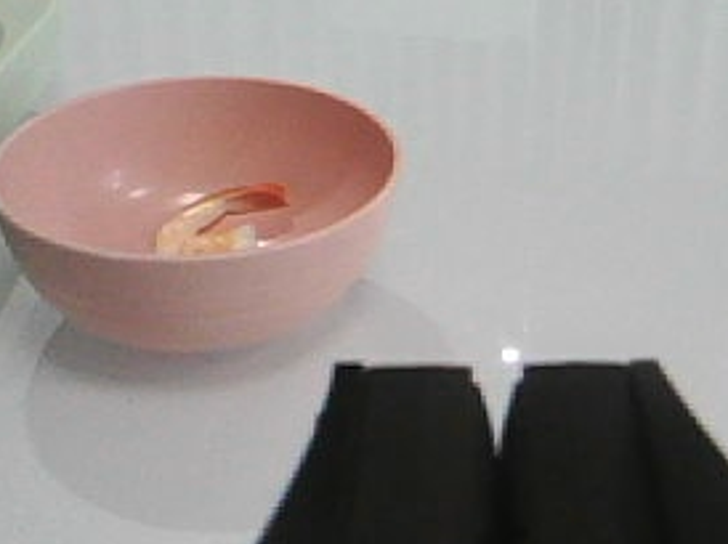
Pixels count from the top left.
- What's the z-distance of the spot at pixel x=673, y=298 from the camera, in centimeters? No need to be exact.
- It's about 47 cm away.
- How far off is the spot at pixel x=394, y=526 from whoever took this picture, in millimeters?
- 92 mm.
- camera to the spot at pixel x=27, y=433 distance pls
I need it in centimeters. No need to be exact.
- It's 41 cm away.
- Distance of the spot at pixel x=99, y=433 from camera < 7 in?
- No
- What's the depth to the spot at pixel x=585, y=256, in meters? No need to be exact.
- Around 0.50 m.
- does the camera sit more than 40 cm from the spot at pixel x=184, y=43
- Yes
